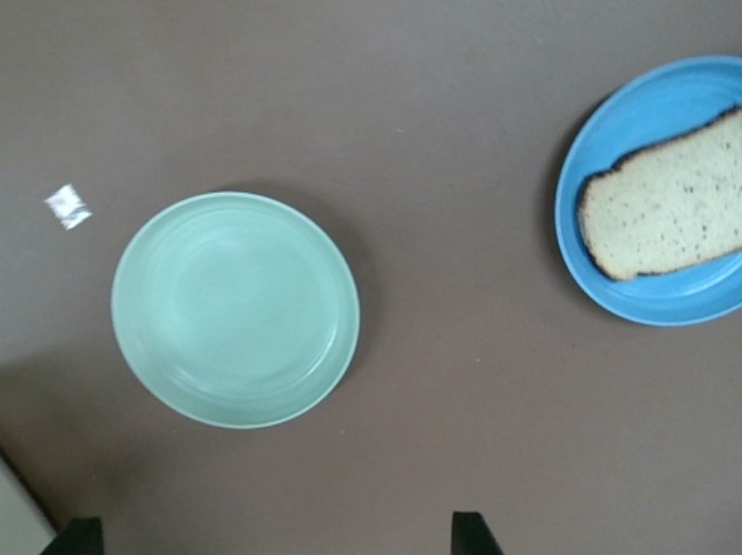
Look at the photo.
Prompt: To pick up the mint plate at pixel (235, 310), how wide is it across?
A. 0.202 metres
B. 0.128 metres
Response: A.

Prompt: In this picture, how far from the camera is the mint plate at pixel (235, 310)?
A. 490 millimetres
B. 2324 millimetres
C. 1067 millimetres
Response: A.

